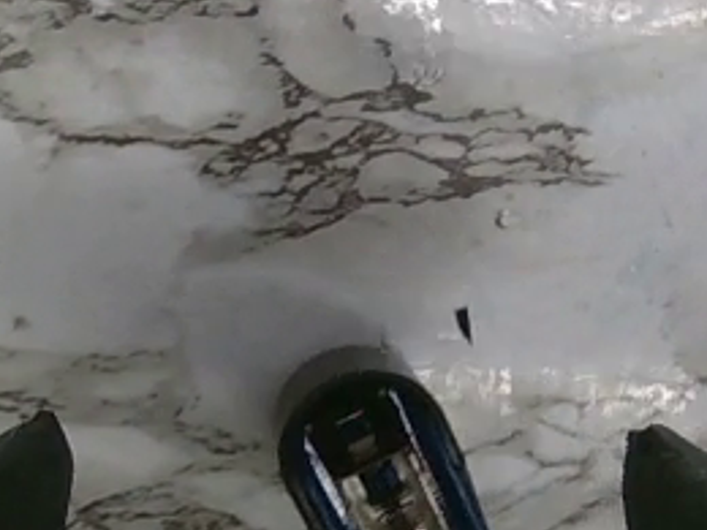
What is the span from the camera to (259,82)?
0.575ft

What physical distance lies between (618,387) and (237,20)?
9.7 cm

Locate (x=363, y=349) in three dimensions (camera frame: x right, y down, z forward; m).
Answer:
(0.002, 0.015, 0.190)

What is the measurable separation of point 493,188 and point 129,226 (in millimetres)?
63

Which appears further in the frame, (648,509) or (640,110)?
(640,110)

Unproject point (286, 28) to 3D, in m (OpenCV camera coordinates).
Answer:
(-0.011, -0.038, 0.174)

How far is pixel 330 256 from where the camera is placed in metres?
0.185

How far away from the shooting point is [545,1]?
7.08 inches

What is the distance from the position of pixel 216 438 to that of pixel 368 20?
77mm

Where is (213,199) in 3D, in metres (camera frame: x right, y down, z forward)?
(-0.023, -0.011, 0.179)

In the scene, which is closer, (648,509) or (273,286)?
(648,509)

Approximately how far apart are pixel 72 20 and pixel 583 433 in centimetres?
11.8

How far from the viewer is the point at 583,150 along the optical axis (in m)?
0.188

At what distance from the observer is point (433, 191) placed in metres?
0.185

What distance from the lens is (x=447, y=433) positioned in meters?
0.179

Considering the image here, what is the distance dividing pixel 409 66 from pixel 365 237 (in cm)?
3.0

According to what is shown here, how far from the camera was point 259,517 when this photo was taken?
19.5 centimetres

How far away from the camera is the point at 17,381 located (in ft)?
0.594

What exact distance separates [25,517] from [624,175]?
11.7 centimetres

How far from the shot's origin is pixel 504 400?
0.198 metres
